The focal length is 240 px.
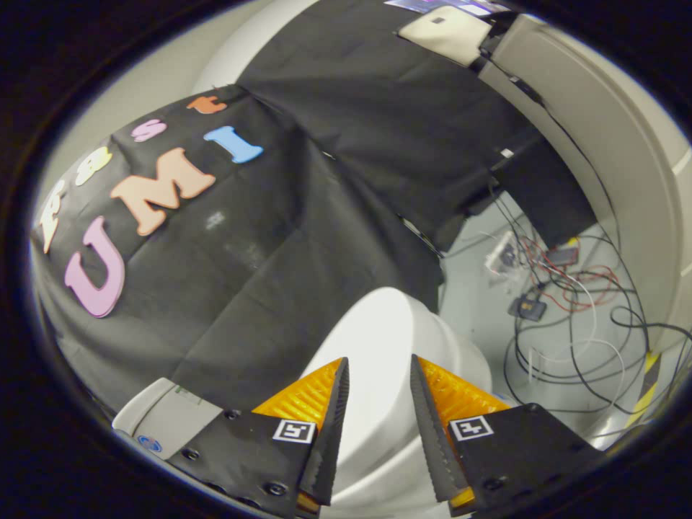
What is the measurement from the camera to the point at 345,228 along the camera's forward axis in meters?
0.970

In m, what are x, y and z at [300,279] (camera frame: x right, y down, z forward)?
(-0.155, 0.076, 0.794)

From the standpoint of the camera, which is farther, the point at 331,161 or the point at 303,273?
the point at 331,161

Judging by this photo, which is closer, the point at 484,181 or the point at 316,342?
the point at 316,342

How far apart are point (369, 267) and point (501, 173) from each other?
634 millimetres

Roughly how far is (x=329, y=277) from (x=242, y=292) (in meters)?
0.314

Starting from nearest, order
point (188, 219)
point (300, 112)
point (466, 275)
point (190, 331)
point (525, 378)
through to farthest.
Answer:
1. point (525, 378)
2. point (190, 331)
3. point (188, 219)
4. point (466, 275)
5. point (300, 112)

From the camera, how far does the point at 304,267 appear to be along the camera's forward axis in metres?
0.820

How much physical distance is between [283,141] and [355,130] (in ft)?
1.237

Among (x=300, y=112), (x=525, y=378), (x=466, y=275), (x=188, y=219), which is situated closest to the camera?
(x=525, y=378)

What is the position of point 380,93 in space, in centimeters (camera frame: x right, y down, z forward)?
(13.3, -102.3, 95.0)

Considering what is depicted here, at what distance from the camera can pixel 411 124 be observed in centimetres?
100.9

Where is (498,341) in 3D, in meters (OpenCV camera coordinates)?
(0.399, 0.251, 0.498)

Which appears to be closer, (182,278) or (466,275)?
(182,278)

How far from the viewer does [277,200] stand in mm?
862

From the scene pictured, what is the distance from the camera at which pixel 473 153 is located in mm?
993

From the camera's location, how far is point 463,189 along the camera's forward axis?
44.37 inches

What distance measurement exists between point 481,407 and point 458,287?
906 mm

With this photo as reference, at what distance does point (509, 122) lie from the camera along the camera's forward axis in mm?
757

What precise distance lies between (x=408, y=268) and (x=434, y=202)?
47.0cm

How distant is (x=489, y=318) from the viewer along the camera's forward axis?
59.8 centimetres

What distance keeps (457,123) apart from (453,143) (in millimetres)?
137

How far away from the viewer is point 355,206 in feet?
3.376
